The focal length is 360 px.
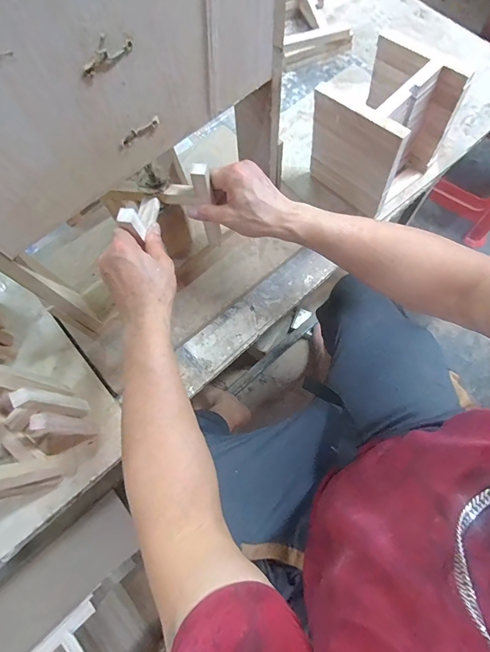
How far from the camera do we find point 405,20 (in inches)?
30.45

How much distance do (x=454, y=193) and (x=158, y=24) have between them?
124.0 cm

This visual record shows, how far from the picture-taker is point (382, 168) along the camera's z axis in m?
0.525

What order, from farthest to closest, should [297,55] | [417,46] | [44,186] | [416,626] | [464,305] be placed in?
1. [297,55]
2. [417,46]
3. [464,305]
4. [44,186]
5. [416,626]

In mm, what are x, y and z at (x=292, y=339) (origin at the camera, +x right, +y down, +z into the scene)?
(150, 42, 1123)

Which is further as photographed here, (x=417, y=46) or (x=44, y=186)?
(x=417, y=46)

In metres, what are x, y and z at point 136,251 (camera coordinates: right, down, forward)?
(-0.124, -0.086, 0.409)

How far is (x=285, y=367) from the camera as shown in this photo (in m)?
1.226

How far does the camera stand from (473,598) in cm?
15.7

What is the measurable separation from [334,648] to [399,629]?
0.048 metres

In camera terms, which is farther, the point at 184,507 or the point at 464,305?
the point at 464,305

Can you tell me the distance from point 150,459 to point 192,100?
14.07 inches

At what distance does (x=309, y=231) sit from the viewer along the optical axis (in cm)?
44.0

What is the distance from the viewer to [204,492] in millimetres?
339

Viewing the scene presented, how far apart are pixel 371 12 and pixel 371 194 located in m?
0.526

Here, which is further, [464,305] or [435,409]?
[435,409]

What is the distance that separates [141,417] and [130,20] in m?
0.334

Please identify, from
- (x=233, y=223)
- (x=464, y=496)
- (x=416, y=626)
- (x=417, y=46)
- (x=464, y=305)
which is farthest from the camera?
(x=417, y=46)

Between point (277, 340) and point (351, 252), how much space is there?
68.0 cm

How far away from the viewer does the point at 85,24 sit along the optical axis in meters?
0.253

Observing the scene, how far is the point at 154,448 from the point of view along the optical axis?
33.7 cm

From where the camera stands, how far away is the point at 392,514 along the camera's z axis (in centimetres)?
25.8

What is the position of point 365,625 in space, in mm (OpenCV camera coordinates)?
(65, 163, 194)
